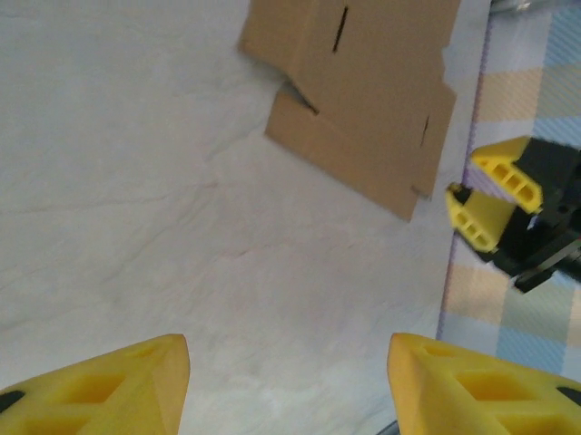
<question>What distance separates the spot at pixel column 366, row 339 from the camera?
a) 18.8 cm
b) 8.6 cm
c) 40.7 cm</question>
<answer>c) 40.7 cm</answer>
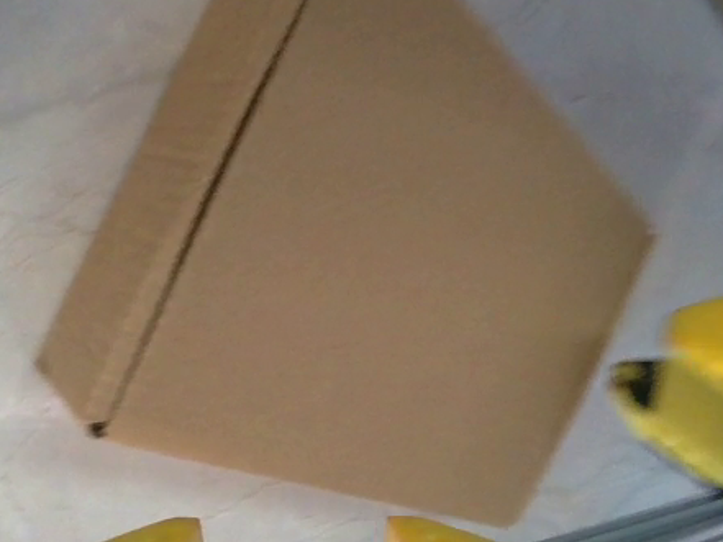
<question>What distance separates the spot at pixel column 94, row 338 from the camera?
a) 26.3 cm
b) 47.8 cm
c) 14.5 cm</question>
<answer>c) 14.5 cm</answer>
